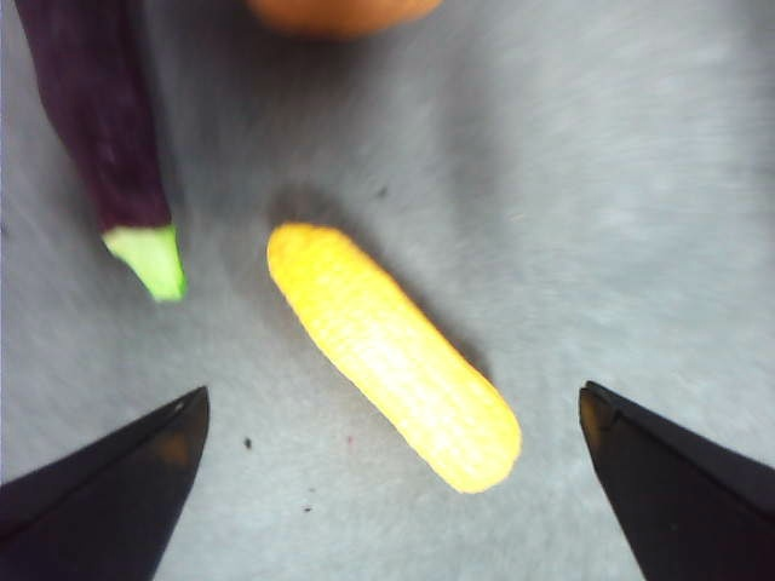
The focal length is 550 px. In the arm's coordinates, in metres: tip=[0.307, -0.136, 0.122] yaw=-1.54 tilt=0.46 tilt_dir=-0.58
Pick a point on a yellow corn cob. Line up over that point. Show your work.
Yellow corn cob: at (451, 414)
Spot straight below the gripper: (341, 365)
Error right in the image ≈ 0.039 m
Error up in the image ≈ -0.019 m
Image right, in the arm's axes = (cos(yaw), sin(yaw)) = (cos(-1.54), sin(-1.54)) = (0.031, -1.000)
Image up, in the arm's axes = (-sin(yaw), cos(yaw)) = (1.000, 0.031)
Move = error right × image right + error up × image up = 0.039 × (0.031, -1.000) + (-0.019) × (1.000, 0.031) = (-0.018, -0.040) m
Goal = tip + move = (0.307, -0.136) + (-0.018, -0.040) = (0.289, -0.176) m
Length of the move = √((-0.018)² + (-0.040)²) = 0.044 m
Already lined up (within 0.02 m)? 0.044 ≥ 0.02, so no
